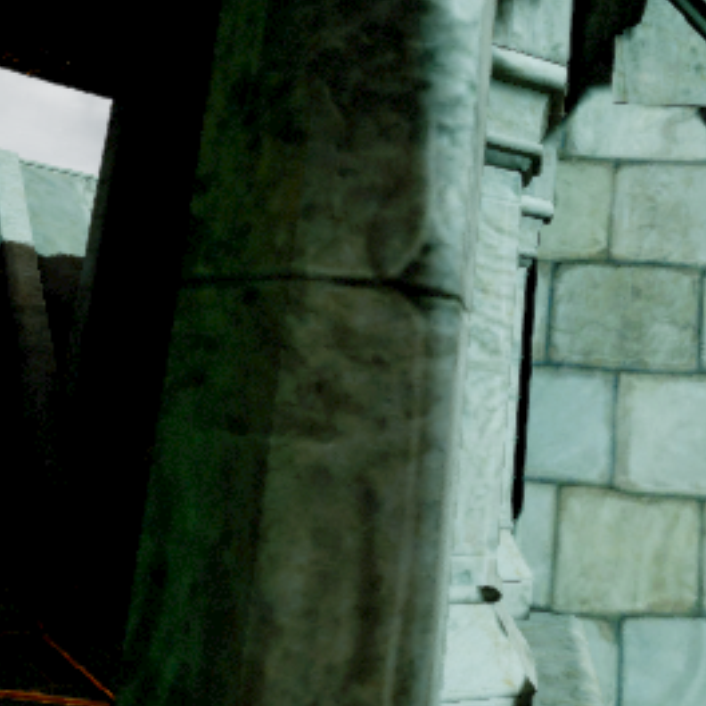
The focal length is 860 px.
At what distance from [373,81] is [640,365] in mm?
2859

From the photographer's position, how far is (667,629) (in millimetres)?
3156

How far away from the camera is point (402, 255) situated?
612 millimetres

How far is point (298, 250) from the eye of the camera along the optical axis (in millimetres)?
584

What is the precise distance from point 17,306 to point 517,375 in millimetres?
6903

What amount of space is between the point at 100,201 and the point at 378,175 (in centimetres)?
797

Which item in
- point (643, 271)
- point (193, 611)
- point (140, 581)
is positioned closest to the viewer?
point (193, 611)

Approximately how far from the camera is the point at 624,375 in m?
3.24

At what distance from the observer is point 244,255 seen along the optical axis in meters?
0.62

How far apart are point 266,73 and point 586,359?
112 inches

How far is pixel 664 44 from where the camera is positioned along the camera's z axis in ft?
10.8

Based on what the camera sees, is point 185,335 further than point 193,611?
Yes

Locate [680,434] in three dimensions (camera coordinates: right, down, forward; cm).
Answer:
(125, 30, 319)

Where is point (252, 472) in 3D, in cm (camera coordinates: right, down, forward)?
(-6, 7, 59)

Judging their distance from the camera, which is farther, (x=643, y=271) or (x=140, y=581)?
(x=643, y=271)

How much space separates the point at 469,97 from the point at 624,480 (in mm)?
2827

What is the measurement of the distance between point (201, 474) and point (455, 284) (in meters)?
0.22

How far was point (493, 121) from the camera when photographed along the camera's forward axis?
6.34 feet

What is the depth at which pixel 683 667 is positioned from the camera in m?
3.14

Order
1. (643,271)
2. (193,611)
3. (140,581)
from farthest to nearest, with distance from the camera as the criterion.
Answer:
(643,271), (140,581), (193,611)

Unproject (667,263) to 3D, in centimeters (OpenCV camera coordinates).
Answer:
(124, -36, 324)

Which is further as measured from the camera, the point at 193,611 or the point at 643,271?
the point at 643,271

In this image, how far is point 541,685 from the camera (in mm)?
2368
